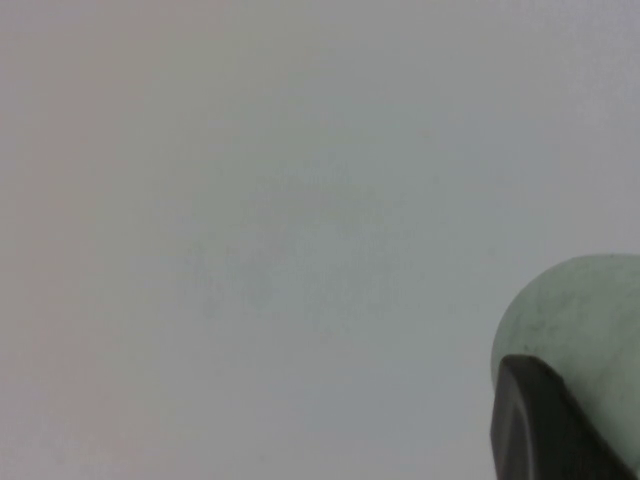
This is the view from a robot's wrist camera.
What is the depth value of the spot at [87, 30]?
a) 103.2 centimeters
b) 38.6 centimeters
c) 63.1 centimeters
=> b
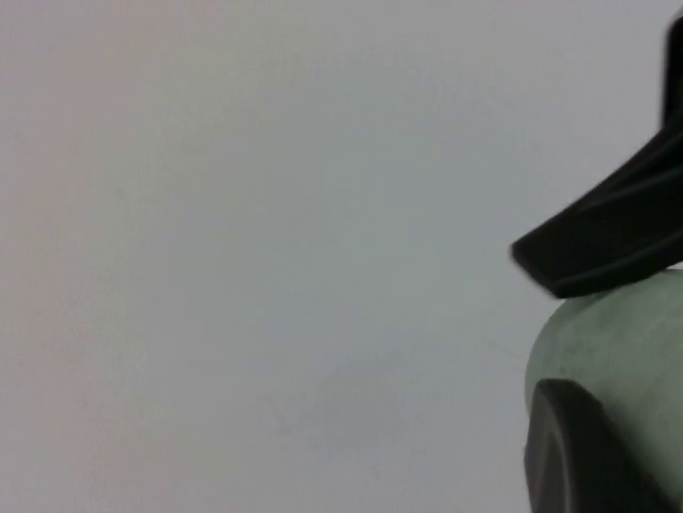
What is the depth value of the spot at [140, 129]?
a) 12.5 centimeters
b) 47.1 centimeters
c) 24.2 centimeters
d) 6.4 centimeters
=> b
